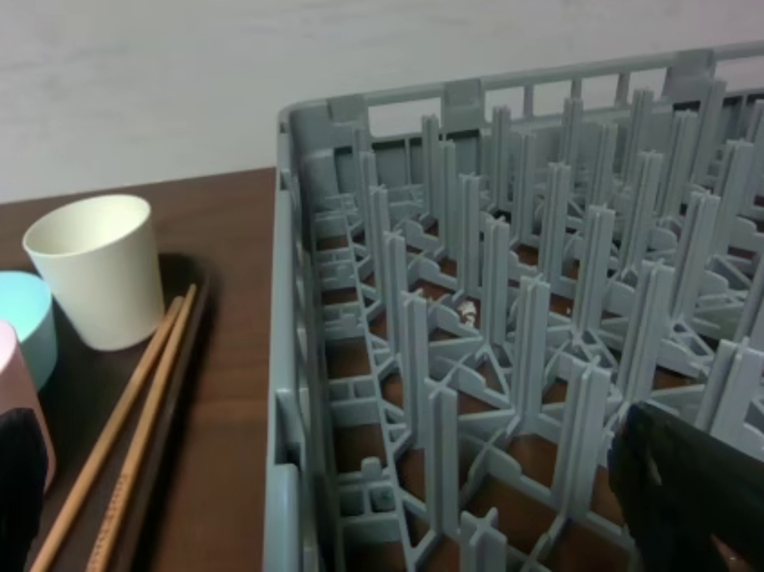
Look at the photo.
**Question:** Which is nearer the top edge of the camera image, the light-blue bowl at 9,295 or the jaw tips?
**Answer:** the light-blue bowl at 9,295

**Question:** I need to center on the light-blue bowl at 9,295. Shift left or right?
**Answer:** left

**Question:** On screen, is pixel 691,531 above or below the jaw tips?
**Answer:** below

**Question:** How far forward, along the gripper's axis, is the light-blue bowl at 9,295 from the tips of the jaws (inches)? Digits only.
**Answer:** 10.4

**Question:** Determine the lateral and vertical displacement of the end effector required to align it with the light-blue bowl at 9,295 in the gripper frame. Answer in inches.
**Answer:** left by 8.2 and down by 4.7

